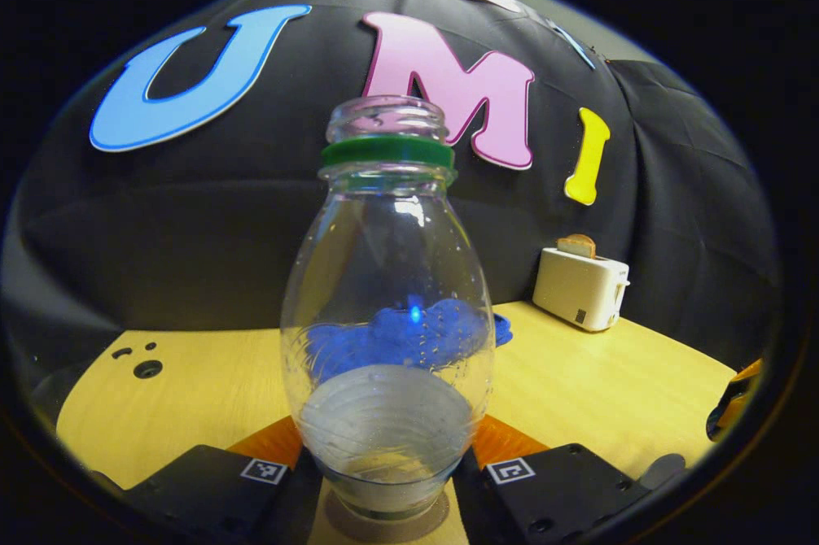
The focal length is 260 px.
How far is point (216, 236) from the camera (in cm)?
28.5
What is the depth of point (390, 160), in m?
0.063
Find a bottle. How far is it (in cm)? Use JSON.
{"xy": [386, 320], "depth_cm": 6.7}
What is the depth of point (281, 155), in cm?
26.3
